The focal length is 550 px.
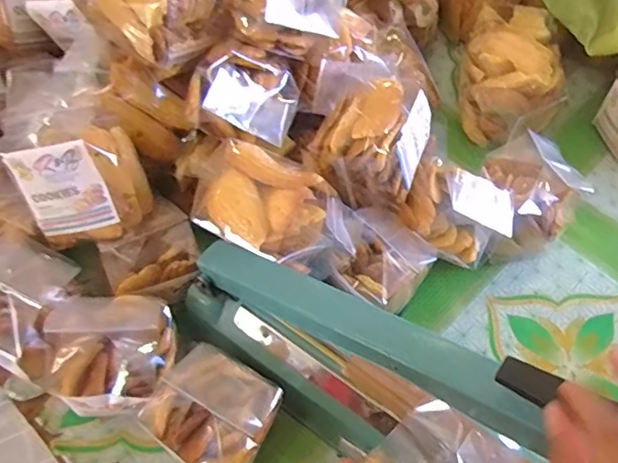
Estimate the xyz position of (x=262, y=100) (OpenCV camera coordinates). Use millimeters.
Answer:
(-40, -115, 490)

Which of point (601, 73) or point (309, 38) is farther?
point (601, 73)

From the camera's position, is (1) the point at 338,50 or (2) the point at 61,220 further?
(1) the point at 338,50

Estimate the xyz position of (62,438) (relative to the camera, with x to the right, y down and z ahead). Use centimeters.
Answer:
(-20.8, 17.7, 48.0)

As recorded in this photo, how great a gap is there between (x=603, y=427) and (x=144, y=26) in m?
0.429

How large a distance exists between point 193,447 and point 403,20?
512 mm

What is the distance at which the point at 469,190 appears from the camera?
48.5cm

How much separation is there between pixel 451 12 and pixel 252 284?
0.486 metres

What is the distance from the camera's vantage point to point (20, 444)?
41.83 inches

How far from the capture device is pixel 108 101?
0.493m

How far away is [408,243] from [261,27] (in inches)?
9.05

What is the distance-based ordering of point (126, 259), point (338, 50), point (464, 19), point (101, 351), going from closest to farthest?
point (101, 351) < point (126, 259) < point (338, 50) < point (464, 19)

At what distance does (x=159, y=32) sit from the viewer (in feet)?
1.513

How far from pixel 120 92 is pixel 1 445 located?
877 mm

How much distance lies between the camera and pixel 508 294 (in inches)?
22.07

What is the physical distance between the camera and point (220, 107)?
1.527 feet

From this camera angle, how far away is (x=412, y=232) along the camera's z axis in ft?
1.609

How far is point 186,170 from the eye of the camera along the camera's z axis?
54.3cm

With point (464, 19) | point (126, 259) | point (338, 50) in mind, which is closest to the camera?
point (126, 259)

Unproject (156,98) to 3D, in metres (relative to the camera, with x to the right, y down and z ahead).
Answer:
(-0.139, -0.122, 0.520)

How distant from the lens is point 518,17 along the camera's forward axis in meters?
0.645

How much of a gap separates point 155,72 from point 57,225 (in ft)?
0.501

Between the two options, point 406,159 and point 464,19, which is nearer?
point 406,159
